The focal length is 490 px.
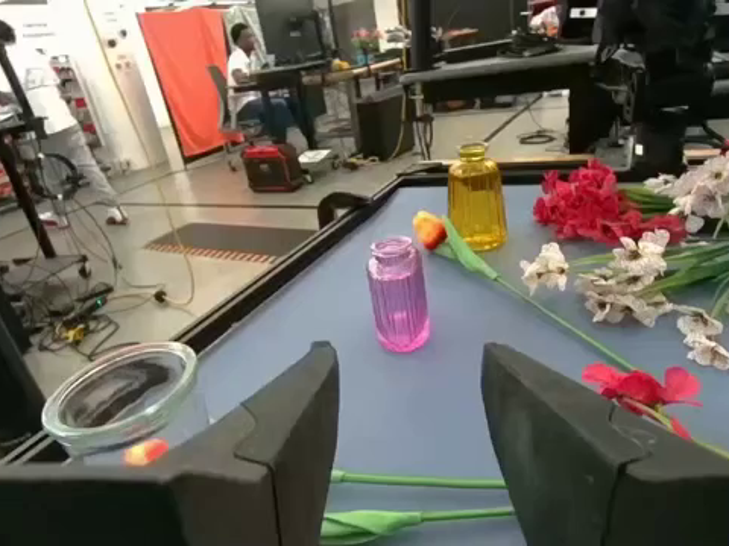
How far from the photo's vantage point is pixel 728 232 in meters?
0.469

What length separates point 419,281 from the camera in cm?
38.7

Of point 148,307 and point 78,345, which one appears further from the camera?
point 148,307

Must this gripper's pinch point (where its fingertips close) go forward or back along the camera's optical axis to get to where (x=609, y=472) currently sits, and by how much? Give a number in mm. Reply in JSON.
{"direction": "back", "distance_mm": 50}

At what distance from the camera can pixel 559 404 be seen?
0.074 meters

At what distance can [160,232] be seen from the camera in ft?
12.631

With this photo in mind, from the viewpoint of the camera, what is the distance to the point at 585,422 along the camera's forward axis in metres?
0.068

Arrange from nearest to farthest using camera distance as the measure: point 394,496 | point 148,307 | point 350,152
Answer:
point 394,496
point 148,307
point 350,152

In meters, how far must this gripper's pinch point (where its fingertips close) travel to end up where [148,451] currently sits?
0.085

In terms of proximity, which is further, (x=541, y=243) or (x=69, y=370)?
(x=69, y=370)

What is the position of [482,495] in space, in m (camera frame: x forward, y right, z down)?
(0.260, 0.063, 0.119)

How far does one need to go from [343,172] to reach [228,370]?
421.9cm

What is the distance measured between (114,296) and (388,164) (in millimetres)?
2583

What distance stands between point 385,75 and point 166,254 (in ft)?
10.013

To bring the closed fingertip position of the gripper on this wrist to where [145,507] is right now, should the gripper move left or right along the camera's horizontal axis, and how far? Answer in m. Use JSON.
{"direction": "left", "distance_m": 0.027}

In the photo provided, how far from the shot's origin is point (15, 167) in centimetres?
295.5

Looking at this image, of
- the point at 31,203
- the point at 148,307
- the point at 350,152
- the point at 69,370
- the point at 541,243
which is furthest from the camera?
the point at 350,152

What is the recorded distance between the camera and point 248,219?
379.5 centimetres

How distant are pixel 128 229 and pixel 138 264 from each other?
0.944m

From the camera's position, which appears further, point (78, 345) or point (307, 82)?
point (307, 82)

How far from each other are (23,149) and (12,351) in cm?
284.4

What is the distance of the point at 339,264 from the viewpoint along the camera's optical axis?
1.879ft

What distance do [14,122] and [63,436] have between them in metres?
3.282

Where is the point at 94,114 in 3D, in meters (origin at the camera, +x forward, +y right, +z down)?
(5.261, -2.888, -1.700)

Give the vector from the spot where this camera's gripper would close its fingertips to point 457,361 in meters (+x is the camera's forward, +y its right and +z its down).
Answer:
(0.260, 0.060, 0.047)

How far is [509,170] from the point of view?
29.99 inches

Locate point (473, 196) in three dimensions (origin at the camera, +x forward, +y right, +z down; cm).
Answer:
(52.3, 11.5, -8.1)
